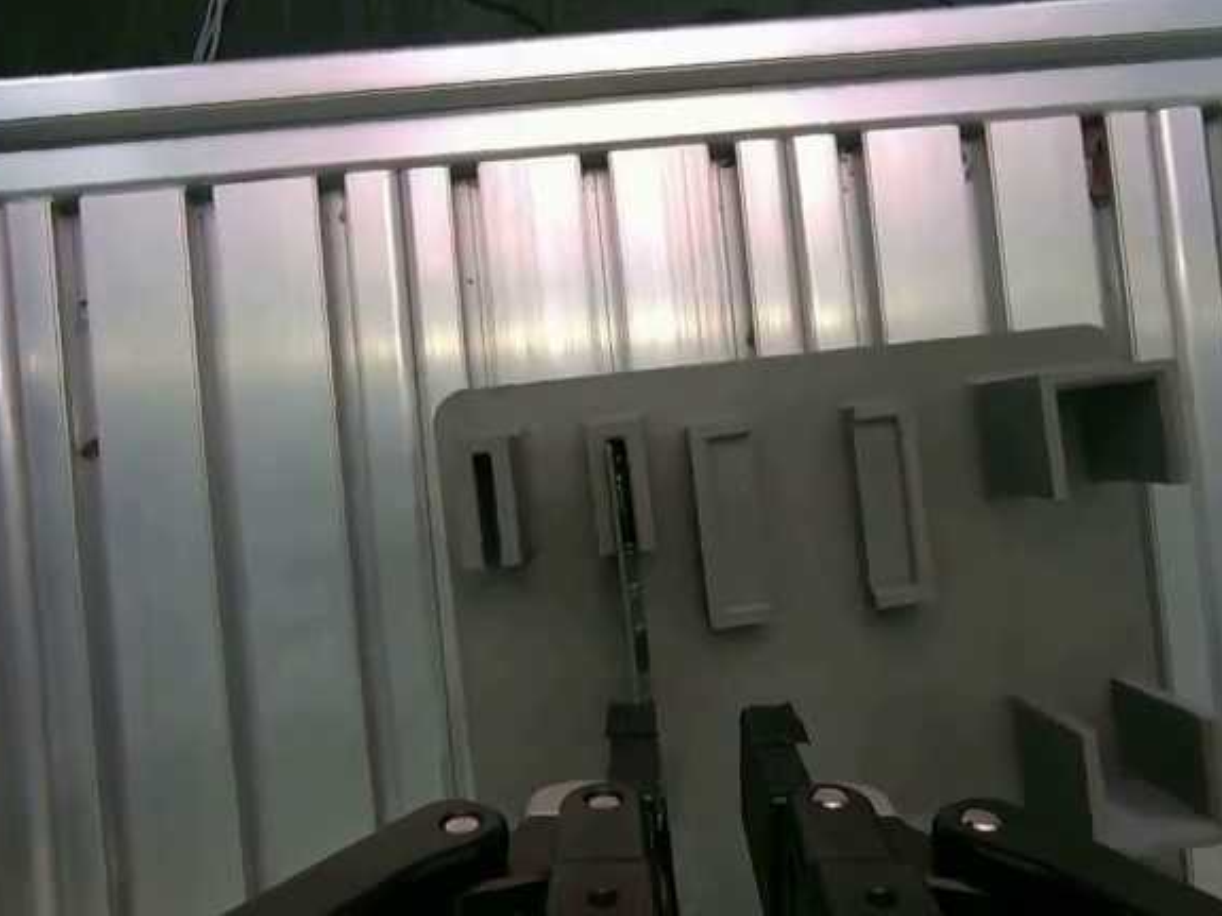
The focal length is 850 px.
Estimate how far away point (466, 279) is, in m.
0.258
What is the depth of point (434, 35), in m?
1.092
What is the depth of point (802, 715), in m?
0.246
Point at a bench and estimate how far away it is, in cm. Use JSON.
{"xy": [249, 536], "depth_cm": 24.9}
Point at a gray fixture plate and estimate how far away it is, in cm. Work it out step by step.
Position in the image: (821, 396)
Opposite edges: (465, 665), (1147, 594)
Apparent span = √((1147 − 465)² + (665 − 594)²) = 686 px
True span ≈ 20.5 cm
Depth = focal length × true span / apparent span = 850 × 20.5 / 686 = 25.4 cm
